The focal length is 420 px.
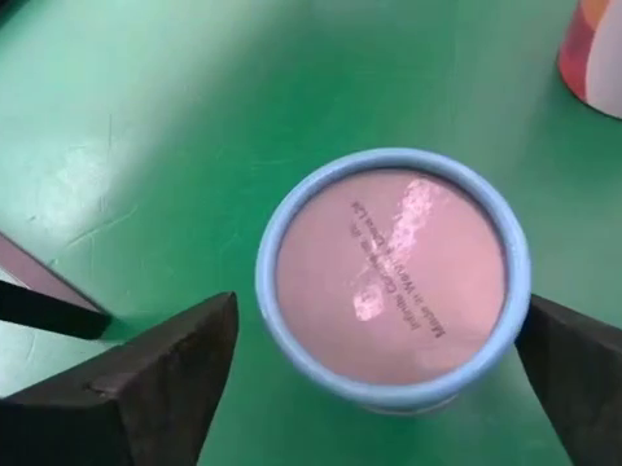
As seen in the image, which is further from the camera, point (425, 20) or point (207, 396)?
point (425, 20)

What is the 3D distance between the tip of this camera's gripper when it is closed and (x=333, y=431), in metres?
0.056

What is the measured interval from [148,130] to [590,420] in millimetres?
206

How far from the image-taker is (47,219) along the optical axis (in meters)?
0.202

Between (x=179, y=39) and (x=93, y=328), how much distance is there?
154mm

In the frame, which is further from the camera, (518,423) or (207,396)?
(518,423)

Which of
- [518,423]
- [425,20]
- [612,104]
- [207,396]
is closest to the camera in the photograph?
[207,396]

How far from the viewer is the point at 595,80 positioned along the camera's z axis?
147mm

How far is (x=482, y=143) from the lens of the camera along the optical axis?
16.6 cm

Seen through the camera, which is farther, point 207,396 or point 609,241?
point 609,241

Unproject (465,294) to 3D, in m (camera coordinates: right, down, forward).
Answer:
(0.034, 0.014, 0.090)

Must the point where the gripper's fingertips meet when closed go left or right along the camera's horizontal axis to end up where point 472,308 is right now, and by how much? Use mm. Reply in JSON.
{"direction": "right", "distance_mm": 18}

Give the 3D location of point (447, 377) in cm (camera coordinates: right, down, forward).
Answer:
(2.8, 3.0, 8.4)

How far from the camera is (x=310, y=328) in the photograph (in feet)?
0.310

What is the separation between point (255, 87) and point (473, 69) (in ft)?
0.331

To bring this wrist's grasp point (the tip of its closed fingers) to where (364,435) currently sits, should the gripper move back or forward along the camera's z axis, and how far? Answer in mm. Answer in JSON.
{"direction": "forward", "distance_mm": 28}

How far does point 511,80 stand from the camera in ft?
0.573

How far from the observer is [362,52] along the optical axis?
19.8cm

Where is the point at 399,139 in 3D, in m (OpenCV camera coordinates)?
(0.038, -0.040, 0.175)

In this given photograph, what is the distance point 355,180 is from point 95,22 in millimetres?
225

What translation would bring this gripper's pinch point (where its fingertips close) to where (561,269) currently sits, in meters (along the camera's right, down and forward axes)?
(0.071, -0.007, 0.033)

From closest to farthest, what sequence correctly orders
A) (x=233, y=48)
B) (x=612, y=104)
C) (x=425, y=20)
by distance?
1. (x=612, y=104)
2. (x=425, y=20)
3. (x=233, y=48)

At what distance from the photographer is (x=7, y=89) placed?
9.48 inches

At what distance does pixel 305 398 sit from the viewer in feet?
0.476

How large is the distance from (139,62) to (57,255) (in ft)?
0.357

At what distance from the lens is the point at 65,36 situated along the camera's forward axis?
0.249 meters

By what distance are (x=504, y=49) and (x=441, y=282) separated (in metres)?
0.141
